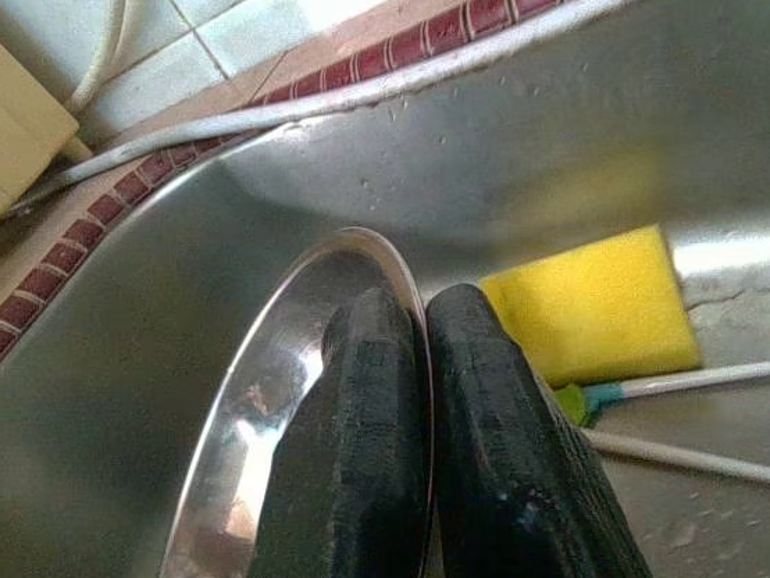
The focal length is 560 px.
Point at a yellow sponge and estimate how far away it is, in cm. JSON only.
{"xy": [592, 309], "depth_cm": 26.0}
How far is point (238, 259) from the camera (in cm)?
33.4
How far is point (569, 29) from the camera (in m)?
0.195
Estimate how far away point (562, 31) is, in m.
0.196
